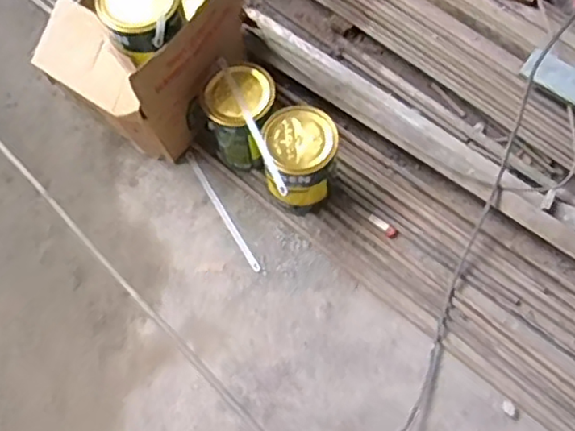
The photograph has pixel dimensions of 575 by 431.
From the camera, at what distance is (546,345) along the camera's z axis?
1.392 meters

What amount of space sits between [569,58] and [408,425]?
0.978 metres

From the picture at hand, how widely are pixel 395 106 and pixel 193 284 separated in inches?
26.20

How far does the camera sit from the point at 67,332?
4.687ft

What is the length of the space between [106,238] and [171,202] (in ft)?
0.580

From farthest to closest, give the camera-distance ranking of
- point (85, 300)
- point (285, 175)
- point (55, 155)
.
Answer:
point (55, 155)
point (85, 300)
point (285, 175)

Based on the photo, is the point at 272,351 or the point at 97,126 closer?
the point at 272,351

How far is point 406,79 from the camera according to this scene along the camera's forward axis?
1658mm

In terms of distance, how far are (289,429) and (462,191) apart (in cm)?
68.8

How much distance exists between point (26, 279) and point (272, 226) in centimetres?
59.1

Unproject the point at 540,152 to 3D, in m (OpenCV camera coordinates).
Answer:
(0.615, -0.151, 1.545)

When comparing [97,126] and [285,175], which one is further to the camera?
[97,126]

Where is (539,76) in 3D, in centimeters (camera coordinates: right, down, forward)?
(60.7, -33.2, 154.2)

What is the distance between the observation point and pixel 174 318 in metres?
1.445

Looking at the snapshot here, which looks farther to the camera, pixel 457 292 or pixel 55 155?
pixel 55 155

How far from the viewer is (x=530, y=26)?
1.660 metres

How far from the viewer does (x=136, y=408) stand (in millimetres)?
1335

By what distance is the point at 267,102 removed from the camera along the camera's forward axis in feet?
4.561

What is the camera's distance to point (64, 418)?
134.5 cm

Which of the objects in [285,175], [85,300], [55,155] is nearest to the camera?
[285,175]

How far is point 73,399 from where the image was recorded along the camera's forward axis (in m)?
1.355

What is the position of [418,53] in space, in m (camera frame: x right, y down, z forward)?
(0.341, -0.421, 1.678)

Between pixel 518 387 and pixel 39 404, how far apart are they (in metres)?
1.042
